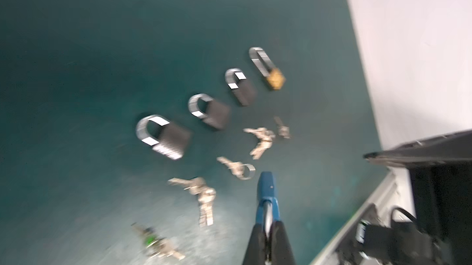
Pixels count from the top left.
In image terms, the vertical direction the padlock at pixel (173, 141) must move to reach the key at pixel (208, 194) is down.
Vertical direction in the photo, the key to the lock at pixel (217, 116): up.
